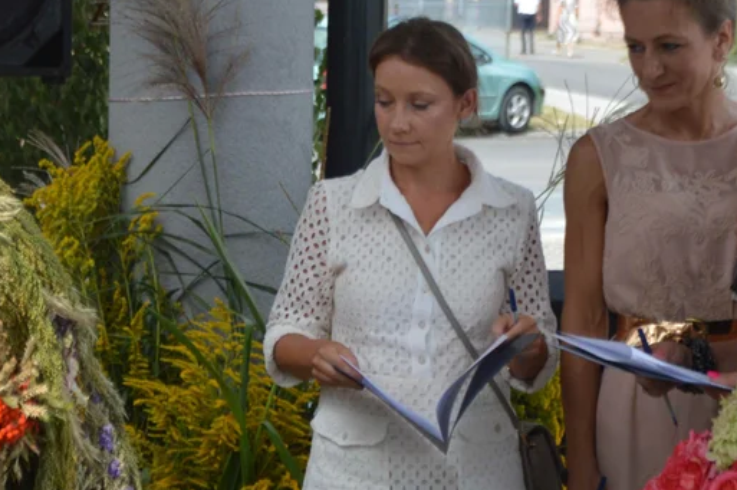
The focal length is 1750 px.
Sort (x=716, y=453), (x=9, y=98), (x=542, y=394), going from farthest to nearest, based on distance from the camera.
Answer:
(x=9, y=98) > (x=542, y=394) > (x=716, y=453)

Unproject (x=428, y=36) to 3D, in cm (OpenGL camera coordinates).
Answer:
(10, 33, -280)

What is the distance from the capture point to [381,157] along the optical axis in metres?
2.99

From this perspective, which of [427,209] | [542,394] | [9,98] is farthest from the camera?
[9,98]

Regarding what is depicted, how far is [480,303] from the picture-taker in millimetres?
2822

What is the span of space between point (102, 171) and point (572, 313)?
1515mm

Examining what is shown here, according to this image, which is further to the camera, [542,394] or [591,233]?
[542,394]

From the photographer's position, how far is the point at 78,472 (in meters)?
2.71

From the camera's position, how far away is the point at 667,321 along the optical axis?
117 inches

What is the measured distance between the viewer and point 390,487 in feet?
9.25

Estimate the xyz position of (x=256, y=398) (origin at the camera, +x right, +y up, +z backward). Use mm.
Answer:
(-241, -330, -3764)

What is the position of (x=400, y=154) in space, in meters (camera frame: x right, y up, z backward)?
(0.05, 0.14, -2.82)

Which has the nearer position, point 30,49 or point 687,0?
point 687,0

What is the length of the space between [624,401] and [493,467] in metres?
0.29

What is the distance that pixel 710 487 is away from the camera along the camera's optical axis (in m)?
2.31

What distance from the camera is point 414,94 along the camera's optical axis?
2.79m

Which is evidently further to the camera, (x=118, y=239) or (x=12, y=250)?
(x=118, y=239)

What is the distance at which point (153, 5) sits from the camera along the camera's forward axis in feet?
13.1

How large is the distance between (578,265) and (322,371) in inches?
22.3

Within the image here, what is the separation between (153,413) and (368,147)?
782 mm

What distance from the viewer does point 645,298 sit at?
9.79 feet

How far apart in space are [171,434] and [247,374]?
0.77 ft

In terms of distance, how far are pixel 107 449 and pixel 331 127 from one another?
139 cm
